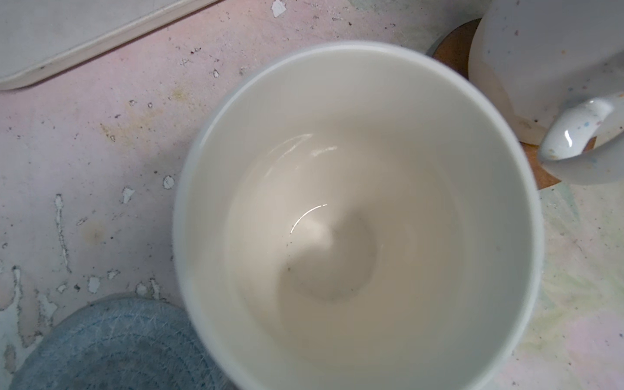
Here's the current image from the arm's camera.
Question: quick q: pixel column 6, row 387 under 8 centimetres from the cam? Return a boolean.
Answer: False

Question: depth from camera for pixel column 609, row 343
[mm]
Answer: 152 millimetres.

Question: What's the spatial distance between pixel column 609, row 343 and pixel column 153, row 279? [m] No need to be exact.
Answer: 0.26 metres.

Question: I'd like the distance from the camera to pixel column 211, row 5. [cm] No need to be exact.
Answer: 20 centimetres.

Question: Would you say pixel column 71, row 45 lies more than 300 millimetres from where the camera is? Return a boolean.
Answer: False

